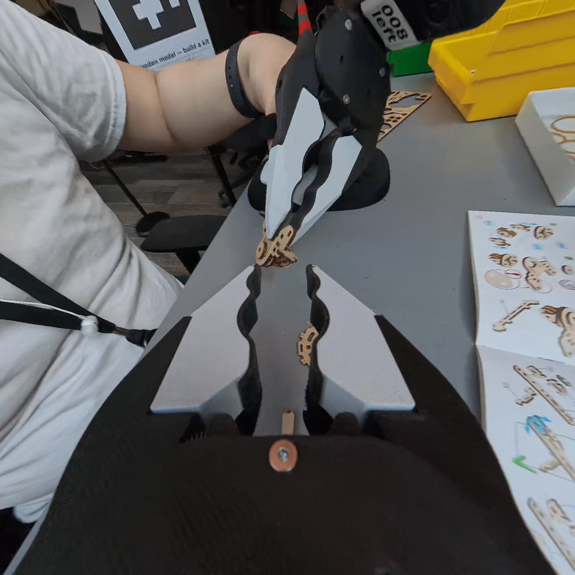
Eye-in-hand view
The direct distance between the white box at pixel (550, 140) and the cut-out wooden sheet at pixel (401, 105) works out to 0.248 meters.
The camera is separated from the table at pixel (404, 249) by 0.239 meters.
The real-world distance between the surface at (474, 193) and the surface at (551, 228) is approximately 0.077 meters.
Of the cut-out wooden sheet at pixel (401, 105) and the surface at (101, 350), the lower depth value goes to the surface at (101, 350).
From the lens, the white box at pixel (550, 140) is about 0.249 meters away.
Measured from the camera, the closer of the yellow bin at pixel (504, 56) and the surface at (326, 270) is the surface at (326, 270).
Comparing how far the surface at (101, 395) and the instruction sheet at pixel (522, 295) are from the camera, the nearer is the instruction sheet at pixel (522, 295).
Given the surface at (474, 193) and the surface at (551, 228), the farther one from the lens is the surface at (474, 193).
